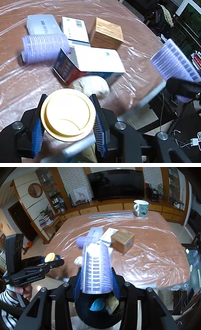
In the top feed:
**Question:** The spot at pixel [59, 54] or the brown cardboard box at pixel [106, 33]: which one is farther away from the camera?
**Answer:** The brown cardboard box at pixel [106, 33] is more distant.

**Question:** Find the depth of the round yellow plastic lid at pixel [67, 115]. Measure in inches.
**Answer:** 3.4 in, roughly.

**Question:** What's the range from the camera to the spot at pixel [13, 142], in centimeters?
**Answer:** Depth: 5.9 cm.

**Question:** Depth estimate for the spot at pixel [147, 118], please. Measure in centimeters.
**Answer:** Around 127.4 cm.

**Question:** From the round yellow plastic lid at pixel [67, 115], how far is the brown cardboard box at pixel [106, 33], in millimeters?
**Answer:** ~204 mm

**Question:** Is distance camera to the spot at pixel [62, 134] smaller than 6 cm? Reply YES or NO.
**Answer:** NO

